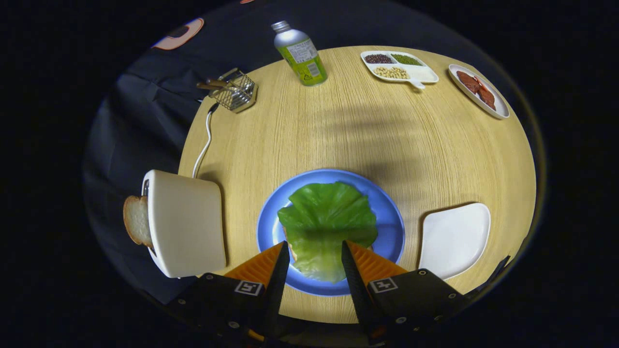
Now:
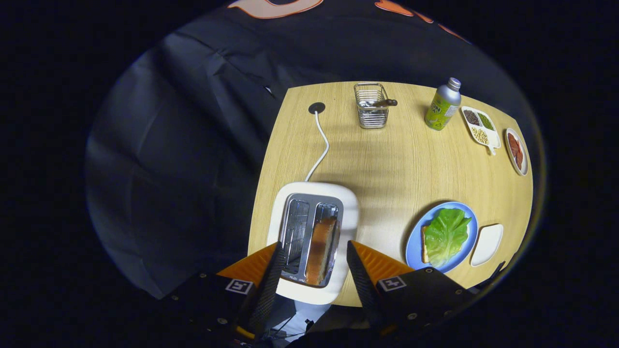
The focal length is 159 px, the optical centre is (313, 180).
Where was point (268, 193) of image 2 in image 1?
hidden
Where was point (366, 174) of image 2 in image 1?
[229, 158]
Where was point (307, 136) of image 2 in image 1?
[201, 136]
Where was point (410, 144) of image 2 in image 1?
[275, 112]
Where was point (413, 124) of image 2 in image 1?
[285, 90]
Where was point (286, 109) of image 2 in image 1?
[197, 117]
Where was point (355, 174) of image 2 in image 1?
[223, 161]
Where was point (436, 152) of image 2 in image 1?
[308, 110]
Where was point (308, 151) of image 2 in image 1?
[199, 149]
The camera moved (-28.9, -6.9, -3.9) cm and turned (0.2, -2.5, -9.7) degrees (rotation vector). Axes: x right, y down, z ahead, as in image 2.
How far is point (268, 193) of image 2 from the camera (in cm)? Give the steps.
Match in image 1: hidden, so can't triangulate
Estimated depth: about 43.6 cm
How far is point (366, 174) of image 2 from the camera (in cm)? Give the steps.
Match in image 1: (229, 158)
Lens distortion: too large to triangulate
Estimated depth: about 36.7 cm
